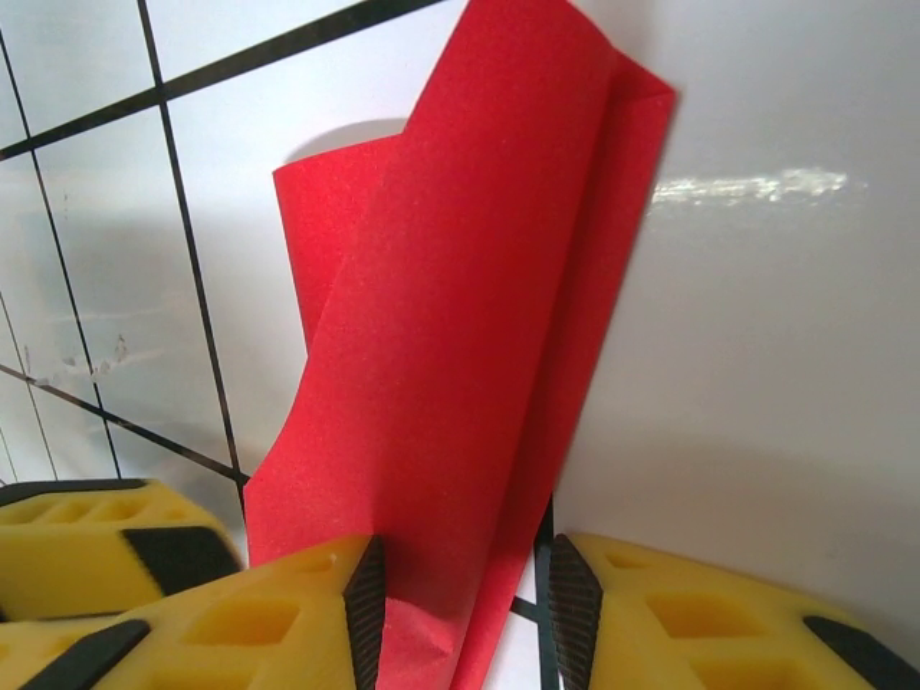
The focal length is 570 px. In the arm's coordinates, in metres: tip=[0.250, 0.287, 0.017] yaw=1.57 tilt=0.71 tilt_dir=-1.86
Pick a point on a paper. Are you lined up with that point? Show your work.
Paper: pixel (460, 331)
Where the gripper would land if it went straight down: (472, 560)
Gap right in the picture ≈ 0.007 m (measured in the arm's xy plane; from this camera angle, the point appears left of the landing spot)
Gap up in the picture ≈ 0.042 m
Picture right, in the arm's axes = (cos(yaw), sin(yaw)) = (cos(1.57), sin(1.57)) = (0.001, 1.000)
Picture up, in the arm's axes = (-sin(yaw), cos(yaw)) = (-1.000, 0.001)
Move = gap right * picture right + gap up * picture up = 0.007 * (0.001, 1.000) + 0.042 * (-1.000, 0.001) = (-0.042, 0.007) m
New position = tip + move = (0.250, 0.287) + (-0.042, 0.007) = (0.208, 0.294) m
Distance to move = sqrt((-0.042)^2 + 0.007^2) = 0.043 m
Lined up (within 0.02 m)? 0.043 >= 0.02, so no
